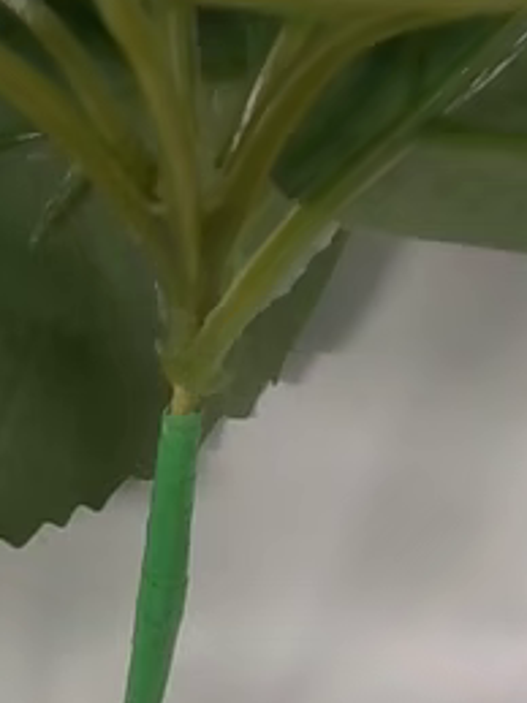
What's the length of the vector from point (427, 221) to point (23, 373)?
a. 48 mm
b. 89 mm
c. 166 mm
Answer: a
What is the depth value of point (460, 663)?
a. 135 mm
b. 192 mm
Answer: a
which one closer to camera, point (427, 221) or point (44, 598)?
a. point (44, 598)
b. point (427, 221)
Answer: b
Looking at this photo, what's the depth of point (321, 598)?
a. 270 mm
b. 134 mm
c. 540 mm
d. 67 mm
Answer: b
How far apart, point to point, are point (460, 598) and point (44, 598)?
a. 53 mm
b. 105 mm
c. 209 mm
Answer: a
What depth does the camera see point (107, 454) at?
a. 40 mm
b. 71 mm
c. 124 mm
Answer: c
